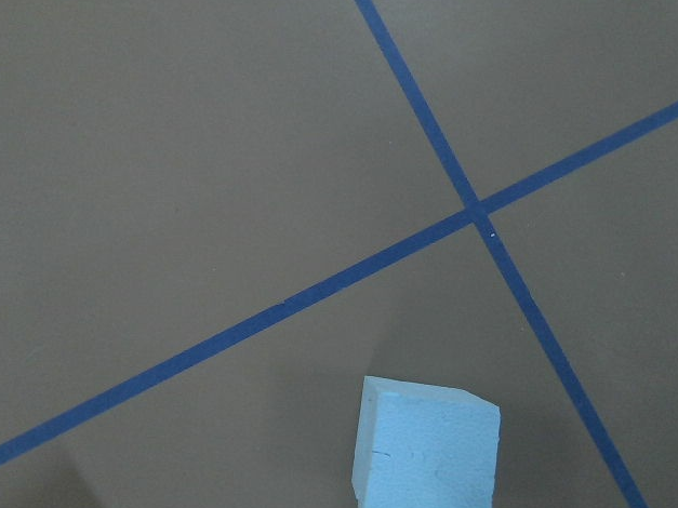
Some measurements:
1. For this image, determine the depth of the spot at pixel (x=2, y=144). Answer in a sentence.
From the lens, the spot at pixel (x=2, y=144) is about 29.3 cm away.
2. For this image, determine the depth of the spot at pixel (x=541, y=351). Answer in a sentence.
From the lens, the spot at pixel (x=541, y=351) is about 30.3 cm away.
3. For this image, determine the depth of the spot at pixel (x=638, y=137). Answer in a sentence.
From the lens, the spot at pixel (x=638, y=137) is about 32.6 cm away.
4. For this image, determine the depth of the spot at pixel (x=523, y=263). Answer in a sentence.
From the lens, the spot at pixel (x=523, y=263) is about 30.9 cm away.
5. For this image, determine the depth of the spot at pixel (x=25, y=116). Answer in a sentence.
From the lens, the spot at pixel (x=25, y=116) is about 29.6 cm away.
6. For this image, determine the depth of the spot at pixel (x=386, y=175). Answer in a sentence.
From the lens, the spot at pixel (x=386, y=175) is about 31.0 cm away.
